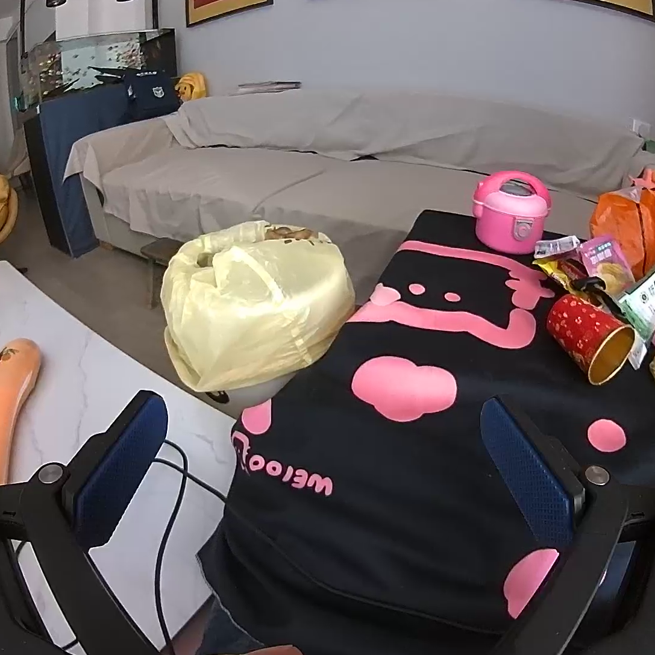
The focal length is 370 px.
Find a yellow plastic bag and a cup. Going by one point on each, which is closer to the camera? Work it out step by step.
Yellow plastic bag: at (250, 311), depth ≈ 38.0 cm
Cup: at (587, 338), depth ≈ 27.3 cm
Compare the depths: 27.3 < 38.0
Closer to the camera: cup
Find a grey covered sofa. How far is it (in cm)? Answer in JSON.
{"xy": [322, 167], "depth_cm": 128.0}
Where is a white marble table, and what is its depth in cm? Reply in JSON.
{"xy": [81, 396], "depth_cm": 41.5}
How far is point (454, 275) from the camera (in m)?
0.456
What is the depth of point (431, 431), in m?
0.263
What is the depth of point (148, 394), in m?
0.097
